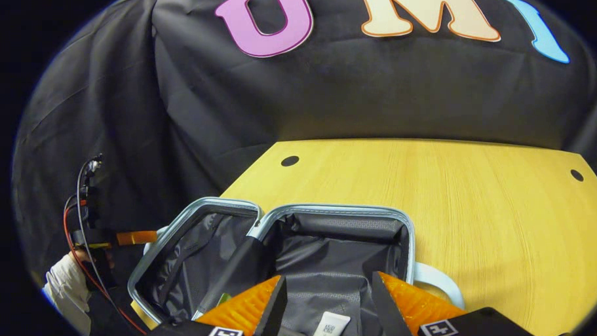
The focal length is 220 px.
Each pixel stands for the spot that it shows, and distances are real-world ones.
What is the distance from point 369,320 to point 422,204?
251 millimetres

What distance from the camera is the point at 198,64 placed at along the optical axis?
55.1 cm

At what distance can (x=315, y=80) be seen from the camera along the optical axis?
1.694 ft

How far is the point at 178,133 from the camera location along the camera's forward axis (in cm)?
71.1

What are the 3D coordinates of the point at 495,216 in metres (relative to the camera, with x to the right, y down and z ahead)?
(0.348, 0.088, 0.237)

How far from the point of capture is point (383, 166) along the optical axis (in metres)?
0.468

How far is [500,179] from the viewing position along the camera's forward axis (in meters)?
0.300

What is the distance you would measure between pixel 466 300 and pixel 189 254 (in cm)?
47.0

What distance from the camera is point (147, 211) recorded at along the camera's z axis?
632 millimetres

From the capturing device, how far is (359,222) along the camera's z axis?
0.904 ft

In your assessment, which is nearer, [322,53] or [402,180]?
[402,180]

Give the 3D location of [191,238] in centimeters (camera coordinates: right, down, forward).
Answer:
(-22.3, 15.2, 36.1)

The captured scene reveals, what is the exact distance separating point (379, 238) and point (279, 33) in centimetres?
57.1

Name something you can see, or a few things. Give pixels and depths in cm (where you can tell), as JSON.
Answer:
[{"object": "white sleeve", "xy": [66, 287]}, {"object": "wooden table", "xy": [495, 222], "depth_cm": 22.8}]

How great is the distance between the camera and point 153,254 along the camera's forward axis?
0.315 m

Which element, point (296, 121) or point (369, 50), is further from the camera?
point (296, 121)

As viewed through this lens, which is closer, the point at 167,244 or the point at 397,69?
the point at 167,244

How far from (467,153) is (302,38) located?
0.544 m
